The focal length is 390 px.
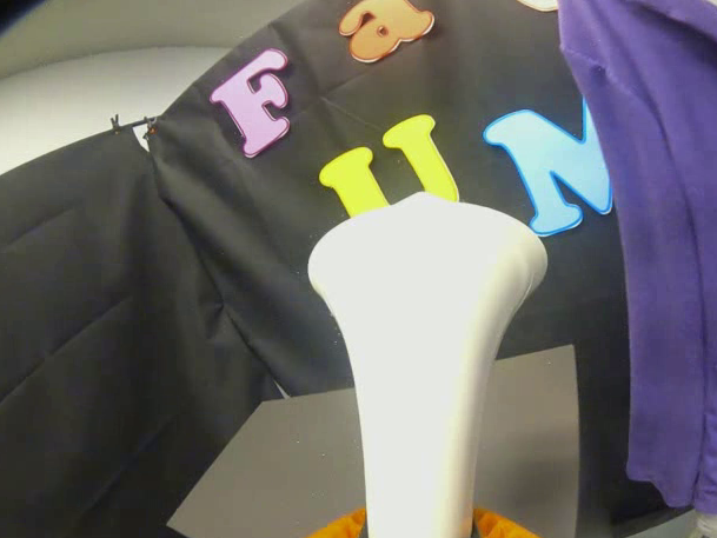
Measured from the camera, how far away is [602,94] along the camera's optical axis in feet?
0.625

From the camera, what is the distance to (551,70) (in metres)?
0.628

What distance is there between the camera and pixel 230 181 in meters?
1.027

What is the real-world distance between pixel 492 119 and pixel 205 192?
31.19 inches

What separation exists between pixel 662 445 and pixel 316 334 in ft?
3.032

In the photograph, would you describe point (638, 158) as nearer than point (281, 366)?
Yes

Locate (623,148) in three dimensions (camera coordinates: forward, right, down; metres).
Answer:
(0.197, 0.162, -0.101)

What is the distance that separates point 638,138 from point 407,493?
252 mm

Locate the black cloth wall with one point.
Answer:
(38, 353)

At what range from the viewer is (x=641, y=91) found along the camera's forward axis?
0.540ft

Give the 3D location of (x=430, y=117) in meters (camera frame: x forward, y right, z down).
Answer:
(0.803, 0.144, -0.401)

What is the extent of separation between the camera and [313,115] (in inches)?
35.78

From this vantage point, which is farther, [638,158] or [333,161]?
[333,161]

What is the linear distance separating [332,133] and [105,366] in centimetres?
87.1

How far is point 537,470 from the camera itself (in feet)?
0.741

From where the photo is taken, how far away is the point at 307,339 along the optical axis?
3.548 feet

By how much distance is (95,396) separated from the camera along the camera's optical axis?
770 millimetres

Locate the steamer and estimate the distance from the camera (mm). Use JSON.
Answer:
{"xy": [422, 377], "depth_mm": 107}

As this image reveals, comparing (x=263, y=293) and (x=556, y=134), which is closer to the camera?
(x=556, y=134)
